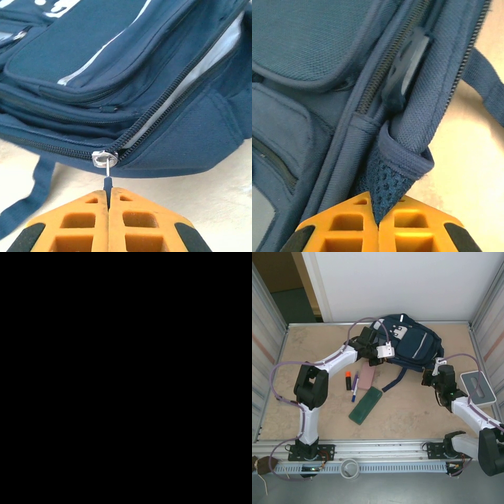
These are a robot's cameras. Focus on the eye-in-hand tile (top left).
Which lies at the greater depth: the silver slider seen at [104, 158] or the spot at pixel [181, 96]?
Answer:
spot at pixel [181, 96]
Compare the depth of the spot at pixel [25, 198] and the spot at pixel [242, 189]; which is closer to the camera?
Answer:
spot at pixel [242, 189]
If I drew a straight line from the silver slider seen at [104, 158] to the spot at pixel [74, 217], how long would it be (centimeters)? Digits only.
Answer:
3.9
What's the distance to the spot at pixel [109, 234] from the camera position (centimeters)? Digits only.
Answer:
5.9
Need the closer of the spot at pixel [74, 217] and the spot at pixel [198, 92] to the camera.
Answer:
spot at pixel [74, 217]
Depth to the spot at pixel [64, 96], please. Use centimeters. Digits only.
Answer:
16.2
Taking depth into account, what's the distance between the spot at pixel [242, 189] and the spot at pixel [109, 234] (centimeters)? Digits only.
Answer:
17.1
